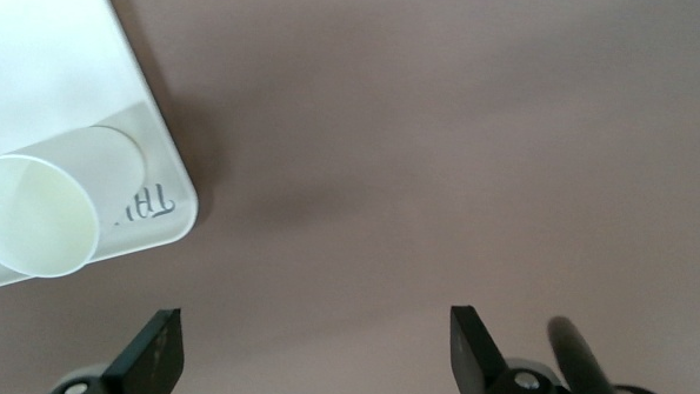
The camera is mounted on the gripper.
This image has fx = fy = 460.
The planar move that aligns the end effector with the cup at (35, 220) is 18 centimeters left and 0 centimeters up.
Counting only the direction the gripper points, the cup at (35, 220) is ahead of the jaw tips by 11 centimeters.
